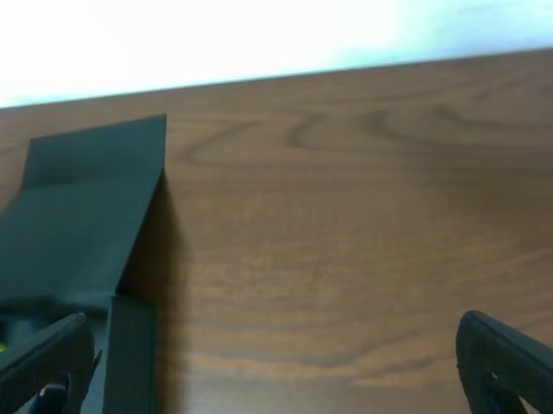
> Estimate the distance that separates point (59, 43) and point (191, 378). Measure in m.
Approximately 0.419 m.
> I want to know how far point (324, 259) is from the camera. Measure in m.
Approximately 0.379 m.
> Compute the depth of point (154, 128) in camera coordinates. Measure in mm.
Approximately 474 mm.
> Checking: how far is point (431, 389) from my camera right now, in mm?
Approximately 322 mm.
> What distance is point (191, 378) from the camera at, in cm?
Approximately 35.9 cm.
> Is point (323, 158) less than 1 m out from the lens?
Yep.
